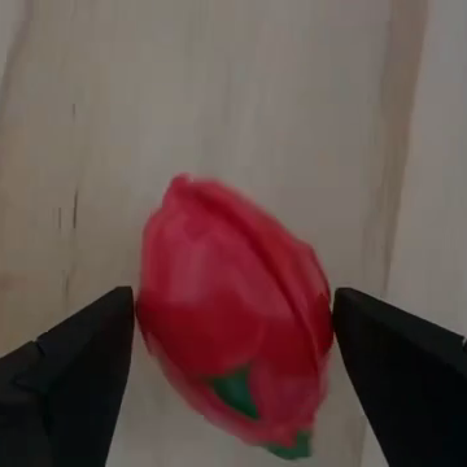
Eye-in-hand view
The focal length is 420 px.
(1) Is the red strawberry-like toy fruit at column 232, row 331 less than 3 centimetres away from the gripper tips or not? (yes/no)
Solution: yes
